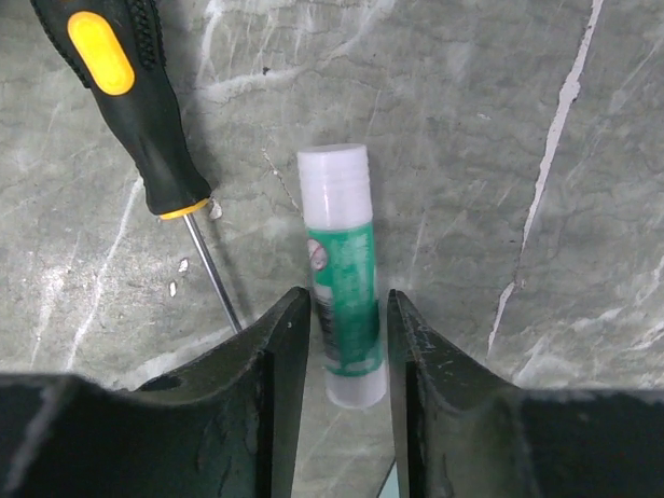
For the glue stick at (333, 164), the width is 2.0 centimetres.
The true length of the glue stick at (333, 164), not its pixel size, is 8.3 centimetres.
The estimated depth of the yellow-handled screwdriver from the camera is 10.5 centimetres.
